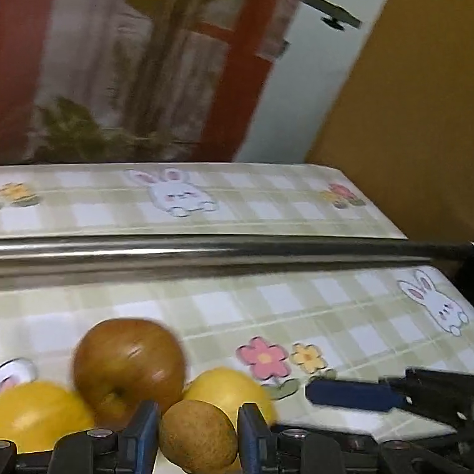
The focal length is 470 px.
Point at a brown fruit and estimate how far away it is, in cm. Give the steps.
Position in the image: (198, 439)
Opposite edges: (179, 466), (219, 409)
Apparent span = sqrt((219 - 179)^2 + (466 - 409)^2) = 70 px
Physical span: about 2.2 cm
Distance from the camera = focal length * physical span / apparent span = 470 * 2.2 / 70 = 14.8 cm
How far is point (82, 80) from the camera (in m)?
0.59
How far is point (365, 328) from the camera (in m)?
0.42
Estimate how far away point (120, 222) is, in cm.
41.3
